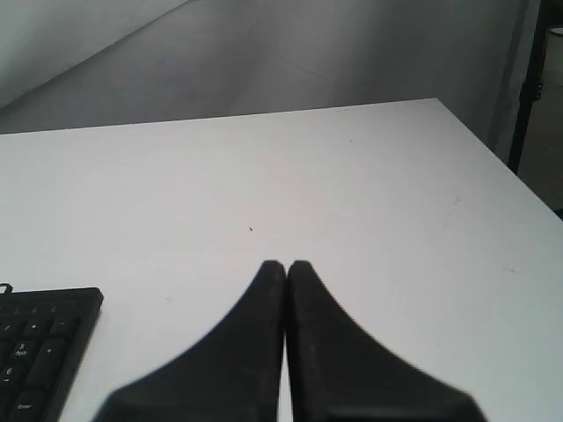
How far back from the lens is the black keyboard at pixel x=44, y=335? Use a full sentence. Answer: The black keyboard at pixel x=44, y=335 appears at a camera distance of 0.314 meters.
